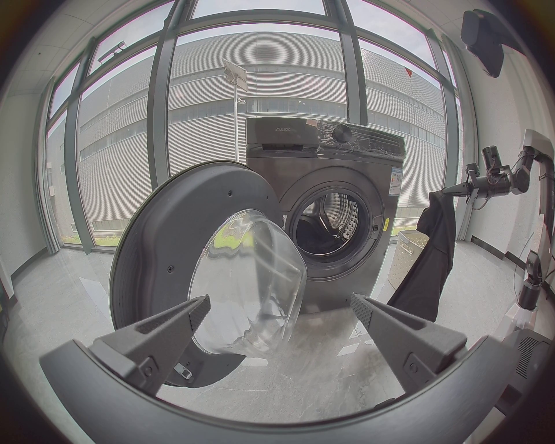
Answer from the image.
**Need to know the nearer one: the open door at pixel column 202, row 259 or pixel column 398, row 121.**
Closer: the open door at pixel column 202, row 259

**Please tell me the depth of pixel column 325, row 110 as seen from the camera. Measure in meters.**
Depth: 0.943 meters.

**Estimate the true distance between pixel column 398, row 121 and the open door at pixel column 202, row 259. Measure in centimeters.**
Close to 170.7 centimeters.

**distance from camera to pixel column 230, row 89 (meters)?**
Around 0.850 meters.

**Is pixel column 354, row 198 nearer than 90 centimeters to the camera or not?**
Yes

